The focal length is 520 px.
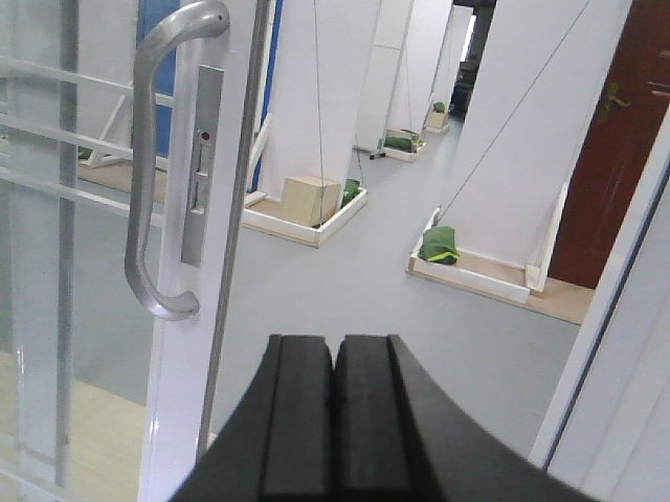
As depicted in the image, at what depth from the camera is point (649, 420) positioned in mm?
459

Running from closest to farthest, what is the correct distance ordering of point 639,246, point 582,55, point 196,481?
point 196,481 < point 639,246 < point 582,55

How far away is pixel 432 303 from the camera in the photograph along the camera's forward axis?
2511mm

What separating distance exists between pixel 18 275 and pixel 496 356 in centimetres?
190.4

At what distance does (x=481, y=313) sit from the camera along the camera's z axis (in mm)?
2513

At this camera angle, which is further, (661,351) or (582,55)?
(582,55)

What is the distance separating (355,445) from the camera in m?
0.080

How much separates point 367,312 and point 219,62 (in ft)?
6.199

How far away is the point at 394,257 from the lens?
9.747ft

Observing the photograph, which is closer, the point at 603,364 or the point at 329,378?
the point at 329,378

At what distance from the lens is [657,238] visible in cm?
42.6

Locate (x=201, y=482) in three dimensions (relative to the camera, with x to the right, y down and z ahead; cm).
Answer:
(-1.8, 3.4, 7.1)

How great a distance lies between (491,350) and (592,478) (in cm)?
177.8

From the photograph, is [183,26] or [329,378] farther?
[183,26]

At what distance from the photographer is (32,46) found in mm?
575

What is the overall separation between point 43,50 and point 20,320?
36.3 cm

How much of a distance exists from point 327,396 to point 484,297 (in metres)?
2.728

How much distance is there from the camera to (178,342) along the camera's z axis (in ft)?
2.098

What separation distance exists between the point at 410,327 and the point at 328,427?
7.279 feet

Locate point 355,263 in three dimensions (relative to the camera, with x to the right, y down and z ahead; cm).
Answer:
(12.2, 16.1, 278.8)

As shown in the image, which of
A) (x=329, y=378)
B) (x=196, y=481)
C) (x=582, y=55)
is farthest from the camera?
(x=582, y=55)

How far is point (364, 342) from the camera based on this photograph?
4.43 inches

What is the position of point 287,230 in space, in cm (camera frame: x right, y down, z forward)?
(-25.9, -1.5, 294.3)
